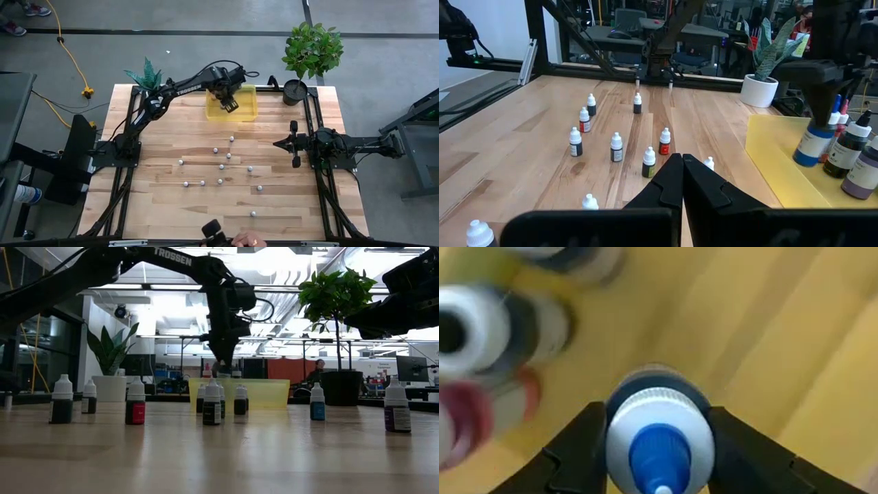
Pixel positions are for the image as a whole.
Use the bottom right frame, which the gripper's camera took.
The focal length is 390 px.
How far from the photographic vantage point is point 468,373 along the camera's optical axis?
0.402 feet

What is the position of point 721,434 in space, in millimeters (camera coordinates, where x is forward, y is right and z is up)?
(87, 14, -14)

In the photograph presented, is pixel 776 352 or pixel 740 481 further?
pixel 776 352

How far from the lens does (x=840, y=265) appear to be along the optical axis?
0.200m

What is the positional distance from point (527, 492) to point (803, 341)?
0.582 ft

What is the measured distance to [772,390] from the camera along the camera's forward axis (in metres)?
0.210

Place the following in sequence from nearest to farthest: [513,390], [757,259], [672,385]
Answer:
[672,385] → [513,390] → [757,259]

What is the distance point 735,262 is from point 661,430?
0.140m

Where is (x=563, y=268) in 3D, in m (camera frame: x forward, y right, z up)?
(0.136, -0.034, 0.037)

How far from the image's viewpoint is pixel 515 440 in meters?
0.221

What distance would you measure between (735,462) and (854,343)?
15.5cm

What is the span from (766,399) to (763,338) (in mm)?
33

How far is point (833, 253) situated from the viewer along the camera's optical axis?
20.0 cm

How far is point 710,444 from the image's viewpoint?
9.1 cm

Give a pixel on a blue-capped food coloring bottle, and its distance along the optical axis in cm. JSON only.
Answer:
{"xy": [657, 445], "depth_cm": 8.3}

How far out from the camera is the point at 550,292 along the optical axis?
0.210 meters

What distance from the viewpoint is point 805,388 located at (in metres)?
0.209

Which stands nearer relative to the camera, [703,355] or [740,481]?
[740,481]
